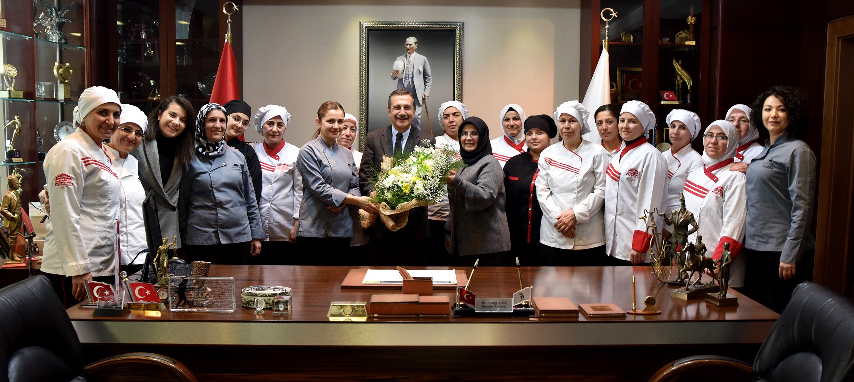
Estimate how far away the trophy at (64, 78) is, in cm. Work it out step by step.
Endpoints: (63, 64), (63, 100)
Real size ≈ 31.0 cm
Size in the image = 100 − 64 = 36 px
Focal length ≈ 580 px
Depth = focal length × real size ÷ size in the image = 580 × 31.0 ÷ 36 = 499.4 cm
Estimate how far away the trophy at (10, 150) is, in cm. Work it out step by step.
Endpoints: (15, 115), (17, 162)
Real size ≈ 34.6 cm
Size in the image = √((17 − 15)² + (162 − 115)²) = 47 px
Depth = focal length × real size ÷ size in the image = 580 × 34.6 ÷ 47 = 427.0 cm
